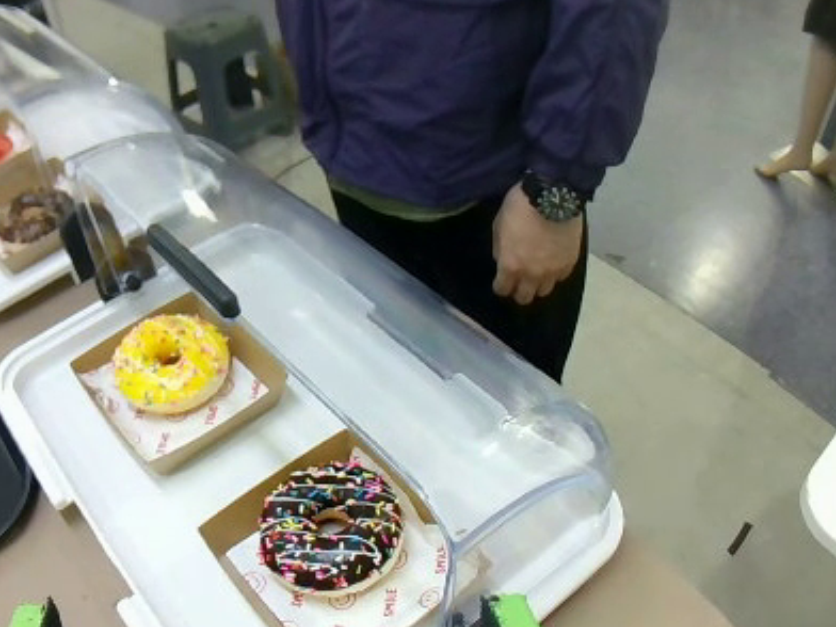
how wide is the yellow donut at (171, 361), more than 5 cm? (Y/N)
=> Y.
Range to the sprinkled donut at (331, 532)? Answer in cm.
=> 48.4
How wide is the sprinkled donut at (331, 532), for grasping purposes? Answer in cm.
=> 9.0
